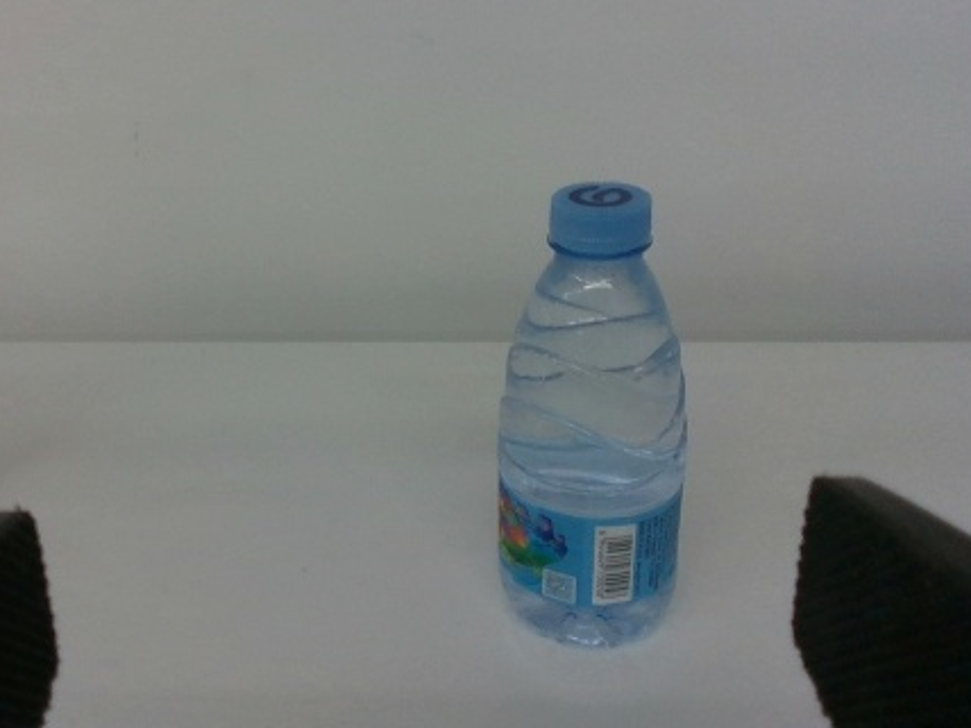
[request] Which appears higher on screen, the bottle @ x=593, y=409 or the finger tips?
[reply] The bottle @ x=593, y=409.
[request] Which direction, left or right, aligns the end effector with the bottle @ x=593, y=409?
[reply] Right.
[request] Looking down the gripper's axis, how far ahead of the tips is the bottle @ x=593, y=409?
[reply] 20 cm.
